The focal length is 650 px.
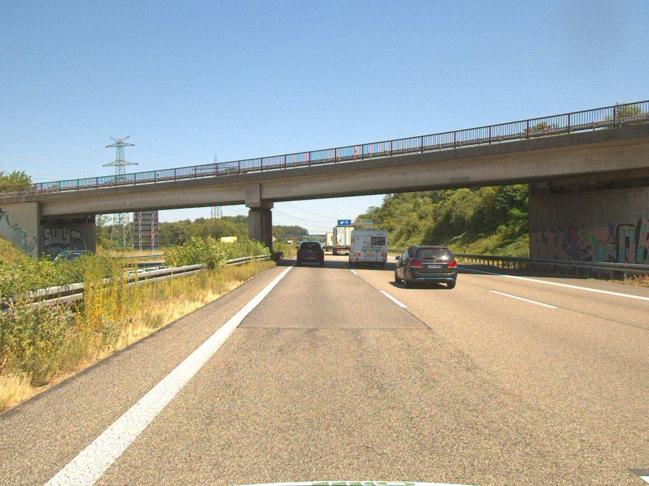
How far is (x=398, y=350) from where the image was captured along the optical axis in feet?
31.5

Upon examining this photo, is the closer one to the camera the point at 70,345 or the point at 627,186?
the point at 70,345

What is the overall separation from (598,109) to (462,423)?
29320 mm

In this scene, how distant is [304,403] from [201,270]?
1519cm

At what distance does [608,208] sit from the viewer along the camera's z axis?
36.5 metres

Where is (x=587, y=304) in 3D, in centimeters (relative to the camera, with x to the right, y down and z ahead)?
(691, 153, 1713)

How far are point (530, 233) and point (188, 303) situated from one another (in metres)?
39.1

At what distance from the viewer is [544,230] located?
152ft

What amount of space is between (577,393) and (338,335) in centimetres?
493

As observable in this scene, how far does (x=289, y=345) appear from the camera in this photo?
392 inches

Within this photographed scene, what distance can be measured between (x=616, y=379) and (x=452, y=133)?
31076 mm

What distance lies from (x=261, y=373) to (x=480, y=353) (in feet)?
10.9

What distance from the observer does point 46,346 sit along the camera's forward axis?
7.72 meters

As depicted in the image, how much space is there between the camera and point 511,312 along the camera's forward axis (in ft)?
49.6

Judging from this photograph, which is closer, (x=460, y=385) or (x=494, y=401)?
(x=494, y=401)

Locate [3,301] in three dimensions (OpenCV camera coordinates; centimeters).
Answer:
(-378, 66, 774)

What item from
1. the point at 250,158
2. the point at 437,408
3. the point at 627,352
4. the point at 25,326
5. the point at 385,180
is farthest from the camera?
the point at 250,158

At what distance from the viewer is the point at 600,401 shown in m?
6.49

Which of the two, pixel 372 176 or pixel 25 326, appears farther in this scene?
pixel 372 176

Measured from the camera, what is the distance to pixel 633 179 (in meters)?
36.1

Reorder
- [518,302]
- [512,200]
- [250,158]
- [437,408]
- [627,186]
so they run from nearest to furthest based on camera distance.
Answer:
1. [437,408]
2. [518,302]
3. [627,186]
4. [250,158]
5. [512,200]

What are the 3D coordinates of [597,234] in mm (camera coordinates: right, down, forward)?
(15871, -467, 38013)

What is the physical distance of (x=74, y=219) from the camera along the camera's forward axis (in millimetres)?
70905
